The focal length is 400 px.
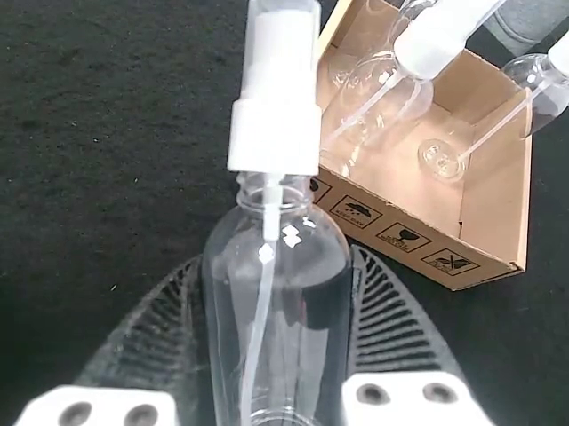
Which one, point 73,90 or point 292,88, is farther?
point 73,90

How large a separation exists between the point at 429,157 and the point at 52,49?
0.26 meters

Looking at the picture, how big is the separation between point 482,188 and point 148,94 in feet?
0.75

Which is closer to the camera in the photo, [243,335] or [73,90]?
[243,335]

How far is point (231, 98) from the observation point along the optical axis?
0.27m

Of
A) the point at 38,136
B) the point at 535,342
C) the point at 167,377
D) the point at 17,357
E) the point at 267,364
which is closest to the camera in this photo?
the point at 167,377

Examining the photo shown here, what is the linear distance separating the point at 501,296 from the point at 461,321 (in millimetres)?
40

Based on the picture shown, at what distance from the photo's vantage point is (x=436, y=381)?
79mm

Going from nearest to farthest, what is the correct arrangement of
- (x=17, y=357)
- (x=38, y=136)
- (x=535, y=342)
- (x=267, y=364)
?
(x=267, y=364)
(x=17, y=357)
(x=38, y=136)
(x=535, y=342)

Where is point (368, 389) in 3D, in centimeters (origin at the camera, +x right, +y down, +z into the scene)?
(1.7, 3.5, 7.8)

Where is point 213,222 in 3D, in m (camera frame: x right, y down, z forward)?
(-0.037, 0.008, 0.228)

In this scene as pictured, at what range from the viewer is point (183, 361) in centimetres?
9.0

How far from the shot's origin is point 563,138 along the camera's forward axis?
1.190ft

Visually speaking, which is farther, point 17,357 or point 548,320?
point 548,320

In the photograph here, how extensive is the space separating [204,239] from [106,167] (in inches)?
2.64

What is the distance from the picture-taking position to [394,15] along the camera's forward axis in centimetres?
29.4

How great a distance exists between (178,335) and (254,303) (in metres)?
0.02

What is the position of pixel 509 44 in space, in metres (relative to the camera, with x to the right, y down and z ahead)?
(0.262, -0.186, 0.458)

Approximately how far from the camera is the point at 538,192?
0.32m

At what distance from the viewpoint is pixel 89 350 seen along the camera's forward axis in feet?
0.60

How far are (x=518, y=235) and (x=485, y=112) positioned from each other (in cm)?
11.5

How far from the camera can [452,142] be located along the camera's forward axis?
1.034ft

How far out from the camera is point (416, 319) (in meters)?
0.10
